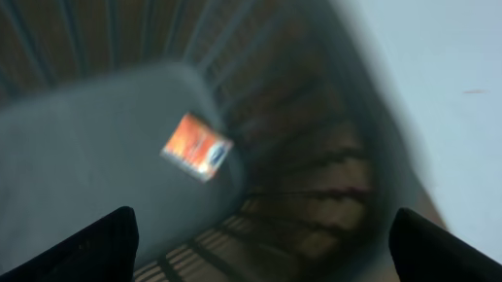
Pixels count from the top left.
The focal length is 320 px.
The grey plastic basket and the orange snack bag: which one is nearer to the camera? The grey plastic basket
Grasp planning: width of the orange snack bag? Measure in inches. 2.8 inches
